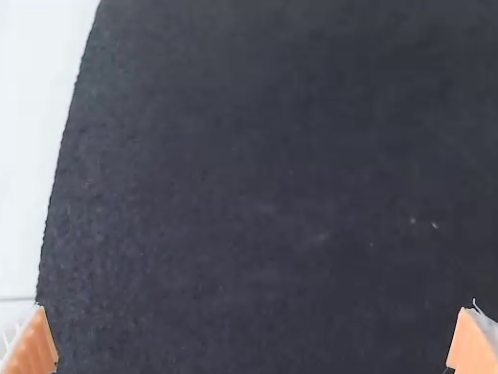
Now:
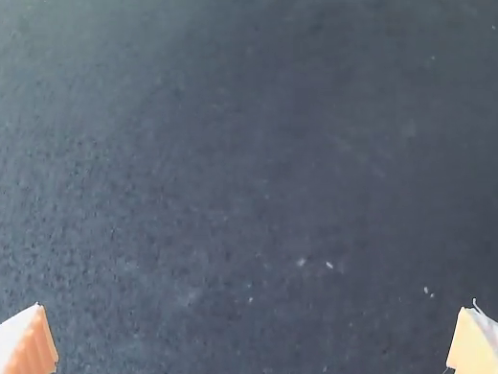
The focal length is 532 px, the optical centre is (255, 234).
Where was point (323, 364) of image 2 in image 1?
[426, 301]
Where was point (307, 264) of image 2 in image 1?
[417, 222]
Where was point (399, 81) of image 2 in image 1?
[489, 93]
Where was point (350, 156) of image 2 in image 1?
[451, 145]
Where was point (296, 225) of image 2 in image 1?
[409, 192]
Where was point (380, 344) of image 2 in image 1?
[470, 291]
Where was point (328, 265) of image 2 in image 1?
[433, 225]
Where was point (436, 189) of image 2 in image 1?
out of view
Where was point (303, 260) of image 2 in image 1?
[413, 219]
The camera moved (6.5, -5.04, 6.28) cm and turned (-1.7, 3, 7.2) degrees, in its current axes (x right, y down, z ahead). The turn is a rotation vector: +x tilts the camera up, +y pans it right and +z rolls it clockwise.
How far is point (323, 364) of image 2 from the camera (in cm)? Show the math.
Match in image 1: (426, 301)
Lens distortion: too large to triangulate
Estimated depth ≈ 28.5 cm
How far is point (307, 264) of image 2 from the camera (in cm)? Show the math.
Match in image 1: (417, 222)
Lens distortion: too large to triangulate
Estimated depth ≈ 31.1 cm
